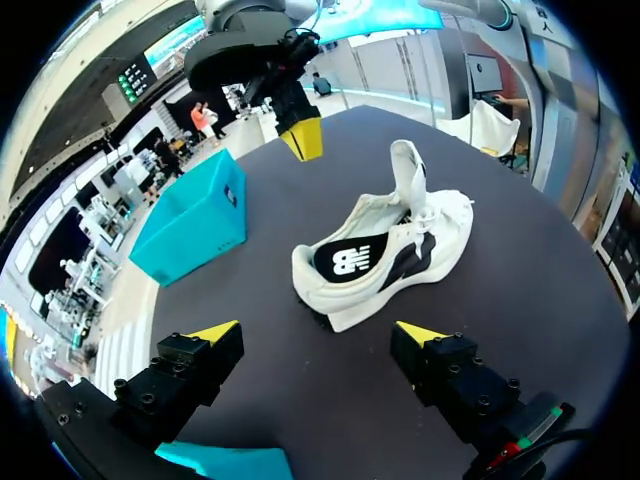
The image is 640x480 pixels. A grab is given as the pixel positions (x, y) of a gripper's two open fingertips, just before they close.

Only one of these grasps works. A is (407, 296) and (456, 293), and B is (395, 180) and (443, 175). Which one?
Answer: B

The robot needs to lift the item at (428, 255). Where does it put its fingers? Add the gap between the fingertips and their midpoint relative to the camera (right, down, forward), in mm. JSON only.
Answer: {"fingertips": [[382, 174], [428, 160]], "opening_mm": 59, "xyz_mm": [96, -84, 205]}

